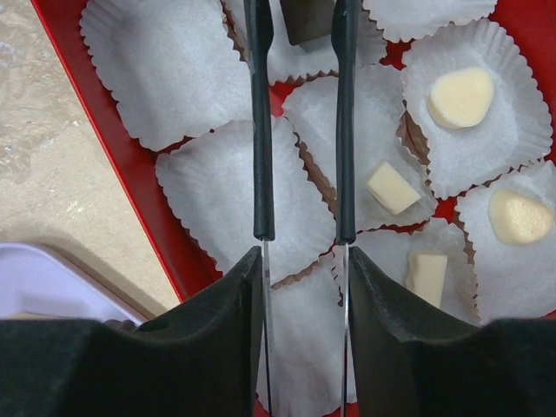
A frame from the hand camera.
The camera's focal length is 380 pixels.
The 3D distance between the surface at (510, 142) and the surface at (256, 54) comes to 5.7in.
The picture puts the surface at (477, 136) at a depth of 7.7in.
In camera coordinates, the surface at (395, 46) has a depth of 7.7in.
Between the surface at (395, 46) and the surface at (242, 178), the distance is 4.2in.
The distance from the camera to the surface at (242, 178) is 8.3in.
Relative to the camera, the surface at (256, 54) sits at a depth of 5.4in.
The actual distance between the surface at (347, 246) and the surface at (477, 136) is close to 4.4in.
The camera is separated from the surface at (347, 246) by 5.4in.
